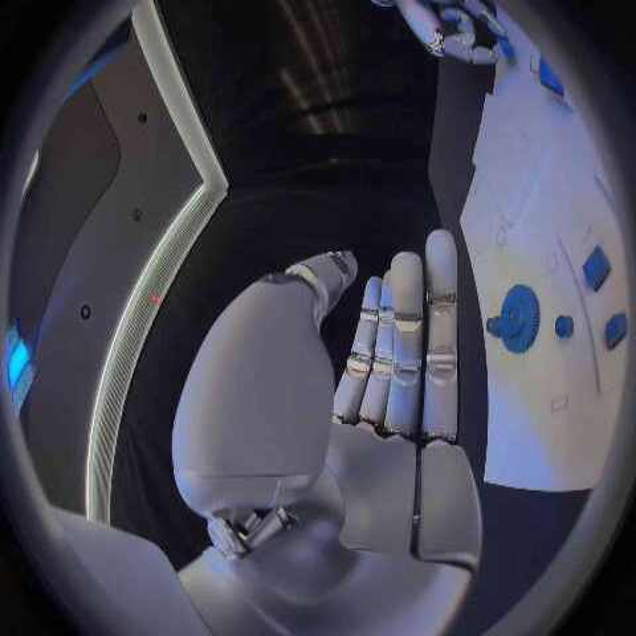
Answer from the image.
- the spot at [190, 220] z-depth: 4.1 feet.
